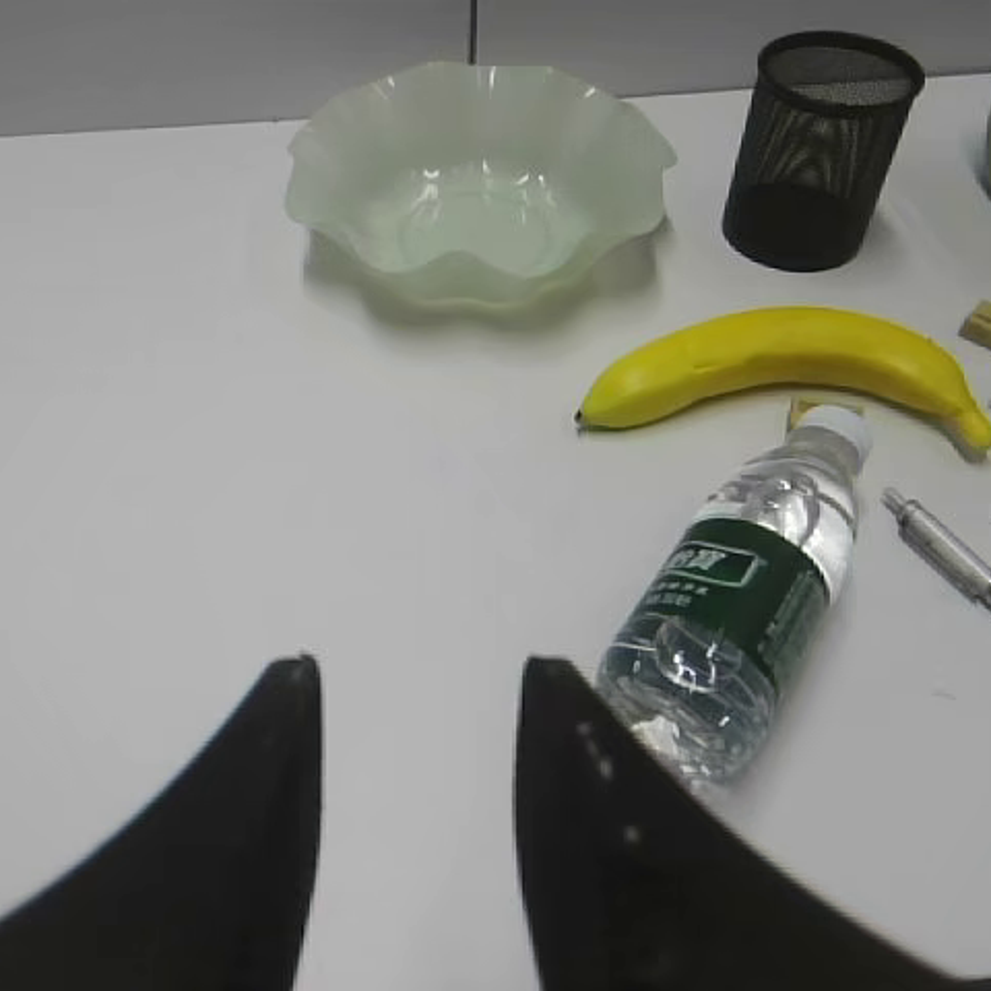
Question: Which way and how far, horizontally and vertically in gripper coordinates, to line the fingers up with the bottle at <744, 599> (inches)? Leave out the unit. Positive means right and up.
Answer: [+4.7, -4.1]

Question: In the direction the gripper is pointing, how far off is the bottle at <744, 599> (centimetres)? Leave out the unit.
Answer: 21.9

